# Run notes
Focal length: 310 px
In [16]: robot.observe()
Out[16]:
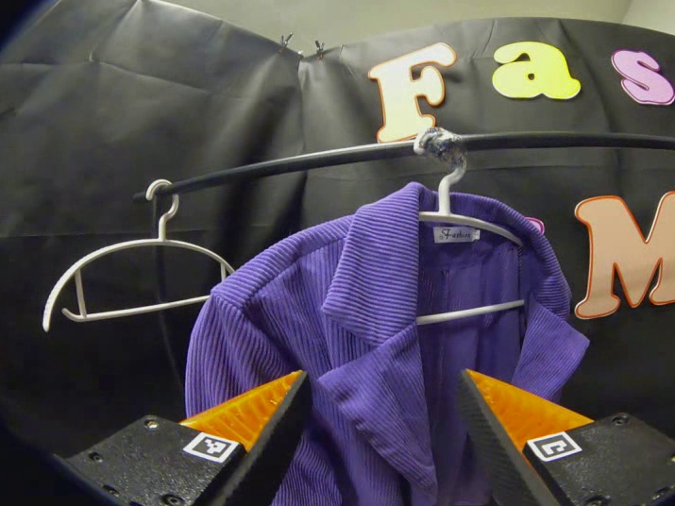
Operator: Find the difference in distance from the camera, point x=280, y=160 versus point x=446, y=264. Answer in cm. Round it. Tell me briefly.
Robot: Close to 4 centimeters.
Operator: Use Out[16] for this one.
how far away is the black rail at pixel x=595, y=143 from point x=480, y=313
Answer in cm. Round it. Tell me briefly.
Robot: Around 21 centimeters.
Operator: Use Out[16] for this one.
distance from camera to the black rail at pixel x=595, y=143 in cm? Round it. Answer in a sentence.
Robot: The camera is 18 centimeters from the black rail at pixel x=595, y=143.
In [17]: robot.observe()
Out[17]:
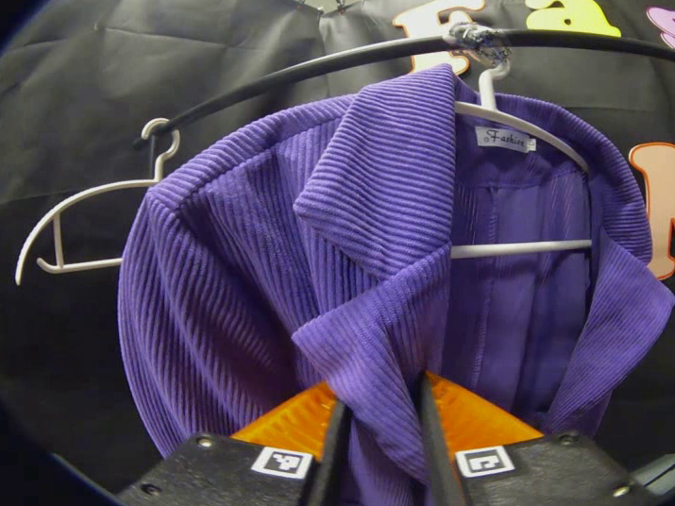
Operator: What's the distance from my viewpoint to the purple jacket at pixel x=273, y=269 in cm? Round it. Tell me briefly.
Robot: The purple jacket at pixel x=273, y=269 sits about 11 centimeters away.
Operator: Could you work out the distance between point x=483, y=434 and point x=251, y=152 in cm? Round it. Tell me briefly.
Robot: Straight line: 14 centimeters.
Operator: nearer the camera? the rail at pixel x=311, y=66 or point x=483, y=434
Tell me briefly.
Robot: Looks like point x=483, y=434.
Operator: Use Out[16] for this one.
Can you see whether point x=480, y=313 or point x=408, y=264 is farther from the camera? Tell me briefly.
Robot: Point x=480, y=313, I'd say.
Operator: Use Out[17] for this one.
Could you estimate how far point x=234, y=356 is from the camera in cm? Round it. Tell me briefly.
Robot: Point x=234, y=356 sits about 11 centimeters away.
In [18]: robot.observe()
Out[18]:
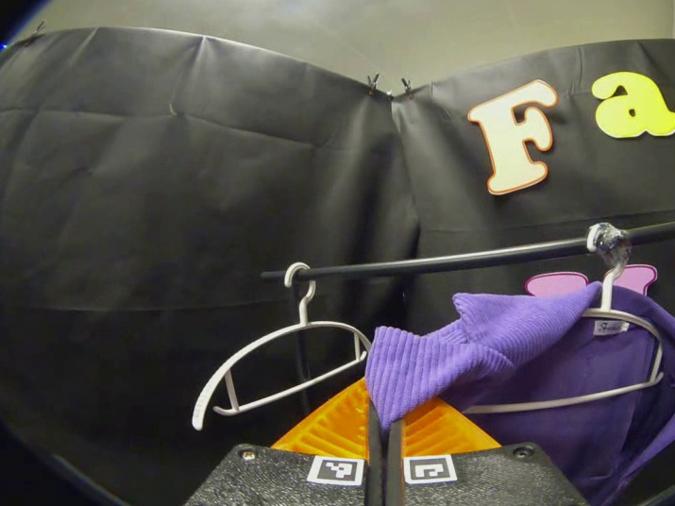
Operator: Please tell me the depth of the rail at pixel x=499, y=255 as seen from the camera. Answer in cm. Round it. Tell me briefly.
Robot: 24 centimeters, roughly.
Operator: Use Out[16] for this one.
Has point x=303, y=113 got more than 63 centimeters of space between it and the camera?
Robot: Yes.
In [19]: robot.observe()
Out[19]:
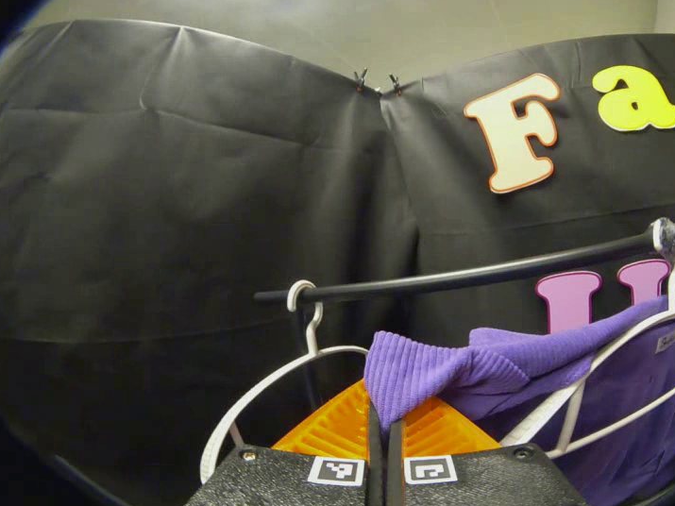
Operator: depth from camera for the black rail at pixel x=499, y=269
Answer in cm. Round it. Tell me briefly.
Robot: Somewhere near 21 centimeters.
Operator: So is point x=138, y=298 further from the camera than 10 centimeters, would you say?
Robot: Yes.
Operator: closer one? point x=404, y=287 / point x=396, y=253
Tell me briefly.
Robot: Point x=404, y=287 is nearer.
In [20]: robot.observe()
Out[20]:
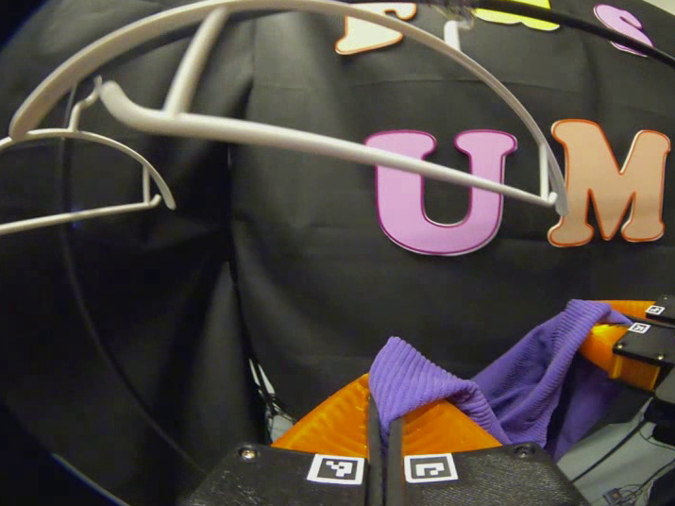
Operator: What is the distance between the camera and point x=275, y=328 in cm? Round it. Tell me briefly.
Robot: Maybe 70 centimeters.
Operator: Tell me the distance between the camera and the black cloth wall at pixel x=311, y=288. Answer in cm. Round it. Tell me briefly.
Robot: Close to 65 centimeters.
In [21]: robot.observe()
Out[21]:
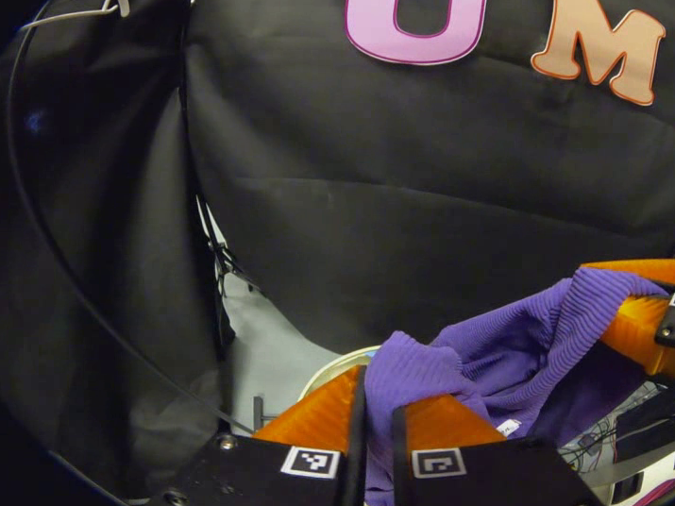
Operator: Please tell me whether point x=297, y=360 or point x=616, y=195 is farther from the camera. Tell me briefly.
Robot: Point x=297, y=360.
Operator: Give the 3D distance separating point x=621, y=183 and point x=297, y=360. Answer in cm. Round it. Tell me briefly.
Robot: Best guess: 112 centimeters.
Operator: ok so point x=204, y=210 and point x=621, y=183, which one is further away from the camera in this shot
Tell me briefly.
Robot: Point x=204, y=210 is farther.
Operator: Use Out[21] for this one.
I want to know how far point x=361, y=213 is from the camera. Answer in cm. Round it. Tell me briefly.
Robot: Estimated at 60 centimeters.
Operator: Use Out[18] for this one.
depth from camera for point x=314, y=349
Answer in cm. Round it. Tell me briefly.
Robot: It's about 57 centimeters away.
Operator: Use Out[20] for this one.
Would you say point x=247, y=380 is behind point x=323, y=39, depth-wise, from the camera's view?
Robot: Yes.
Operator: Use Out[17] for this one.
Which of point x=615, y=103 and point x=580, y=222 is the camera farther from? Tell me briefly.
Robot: Point x=615, y=103 lies farther out.
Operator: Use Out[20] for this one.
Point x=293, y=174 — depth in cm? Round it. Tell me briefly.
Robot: Its depth is about 63 centimeters.
